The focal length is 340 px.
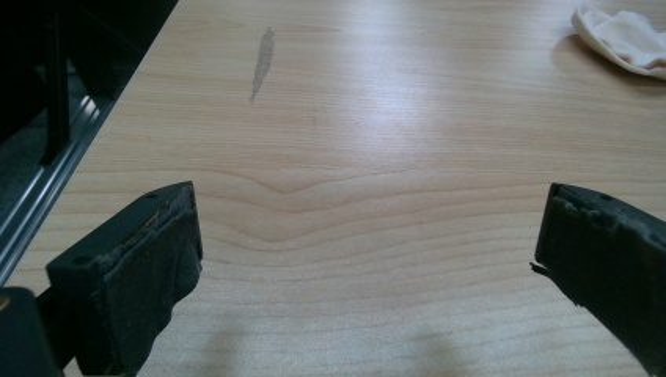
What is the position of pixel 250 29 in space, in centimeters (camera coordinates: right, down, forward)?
(-5.7, -11.3, 24.1)

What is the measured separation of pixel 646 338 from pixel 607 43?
0.880 ft

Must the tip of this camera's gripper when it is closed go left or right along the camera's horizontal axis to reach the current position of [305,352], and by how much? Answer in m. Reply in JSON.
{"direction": "left", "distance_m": 0.019}

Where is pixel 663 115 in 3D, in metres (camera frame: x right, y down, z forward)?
(0.210, -0.046, 0.214)

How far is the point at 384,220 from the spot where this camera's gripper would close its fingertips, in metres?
0.03

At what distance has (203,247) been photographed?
12.6cm

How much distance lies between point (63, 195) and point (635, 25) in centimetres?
38.3

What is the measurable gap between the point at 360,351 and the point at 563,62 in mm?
263

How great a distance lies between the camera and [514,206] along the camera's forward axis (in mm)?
152

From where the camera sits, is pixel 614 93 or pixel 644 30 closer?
pixel 614 93

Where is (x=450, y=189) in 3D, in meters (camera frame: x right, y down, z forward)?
(0.054, 0.001, 0.155)

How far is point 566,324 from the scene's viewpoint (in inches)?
4.61

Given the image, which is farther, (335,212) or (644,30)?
(644,30)

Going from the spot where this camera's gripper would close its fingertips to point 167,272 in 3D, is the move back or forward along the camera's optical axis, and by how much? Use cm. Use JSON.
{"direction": "back", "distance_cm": 3.9}

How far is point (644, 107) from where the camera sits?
219 millimetres

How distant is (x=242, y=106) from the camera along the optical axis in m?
0.18

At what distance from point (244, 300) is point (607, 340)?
124 millimetres

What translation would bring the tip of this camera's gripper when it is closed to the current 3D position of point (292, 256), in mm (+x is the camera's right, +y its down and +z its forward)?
(-25, 19, 14)

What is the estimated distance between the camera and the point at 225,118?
0.17 metres

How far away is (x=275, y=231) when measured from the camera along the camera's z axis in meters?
0.13

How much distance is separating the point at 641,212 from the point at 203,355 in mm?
115

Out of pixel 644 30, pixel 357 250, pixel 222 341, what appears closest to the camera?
pixel 222 341

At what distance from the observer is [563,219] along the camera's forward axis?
7.7 cm

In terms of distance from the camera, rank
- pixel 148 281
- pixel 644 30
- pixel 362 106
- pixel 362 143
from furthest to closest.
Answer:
pixel 644 30 > pixel 362 106 > pixel 362 143 > pixel 148 281

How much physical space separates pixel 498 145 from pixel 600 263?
0.12 meters

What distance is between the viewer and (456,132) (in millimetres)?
184

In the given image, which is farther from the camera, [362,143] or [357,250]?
[362,143]
